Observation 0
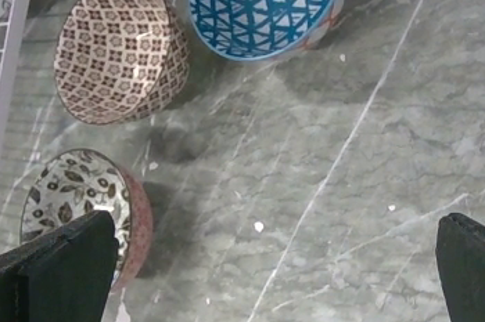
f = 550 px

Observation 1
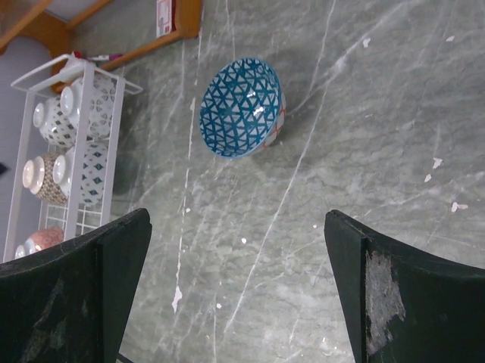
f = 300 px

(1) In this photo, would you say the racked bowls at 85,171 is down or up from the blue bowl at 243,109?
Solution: down
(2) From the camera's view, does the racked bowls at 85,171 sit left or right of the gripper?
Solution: left
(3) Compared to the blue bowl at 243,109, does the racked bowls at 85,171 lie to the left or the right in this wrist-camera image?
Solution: left
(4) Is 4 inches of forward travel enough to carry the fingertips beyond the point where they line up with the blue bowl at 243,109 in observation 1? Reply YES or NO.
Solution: NO
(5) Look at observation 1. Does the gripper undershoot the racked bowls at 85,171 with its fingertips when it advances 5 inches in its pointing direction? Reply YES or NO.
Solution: YES
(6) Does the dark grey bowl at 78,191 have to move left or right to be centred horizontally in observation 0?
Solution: right
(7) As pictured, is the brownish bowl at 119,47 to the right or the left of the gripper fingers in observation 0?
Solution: left
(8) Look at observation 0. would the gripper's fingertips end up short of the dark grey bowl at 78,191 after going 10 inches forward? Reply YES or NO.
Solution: NO
